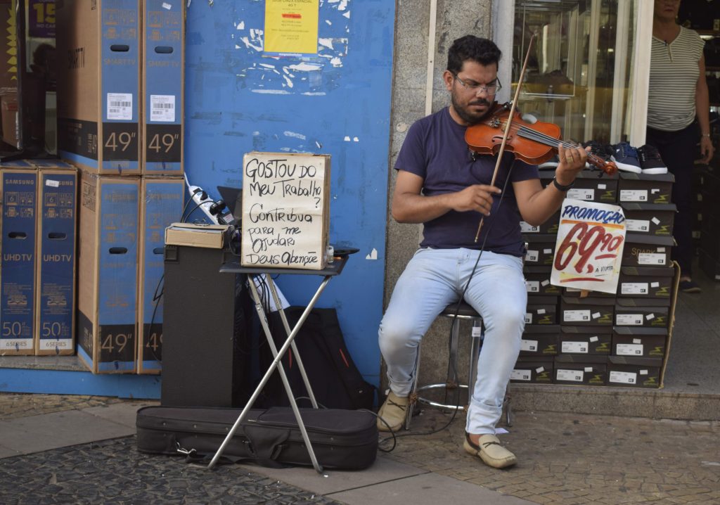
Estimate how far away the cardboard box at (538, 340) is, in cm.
485.9
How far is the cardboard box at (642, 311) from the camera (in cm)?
485.2
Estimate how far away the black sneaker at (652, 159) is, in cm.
480.5
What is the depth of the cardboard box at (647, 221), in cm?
476.6
